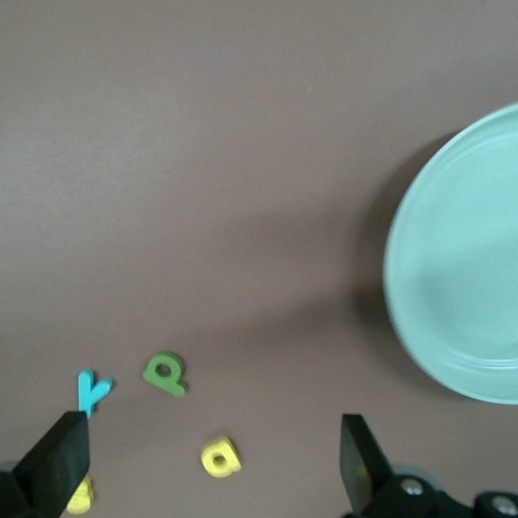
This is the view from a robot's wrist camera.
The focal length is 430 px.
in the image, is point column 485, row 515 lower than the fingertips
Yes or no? Yes
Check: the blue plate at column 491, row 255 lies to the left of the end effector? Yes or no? No
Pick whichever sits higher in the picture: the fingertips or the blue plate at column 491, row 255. The blue plate at column 491, row 255
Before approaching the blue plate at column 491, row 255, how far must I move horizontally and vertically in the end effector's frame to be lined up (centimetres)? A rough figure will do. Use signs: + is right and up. 18, 5
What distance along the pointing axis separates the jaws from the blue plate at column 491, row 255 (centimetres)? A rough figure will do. 13
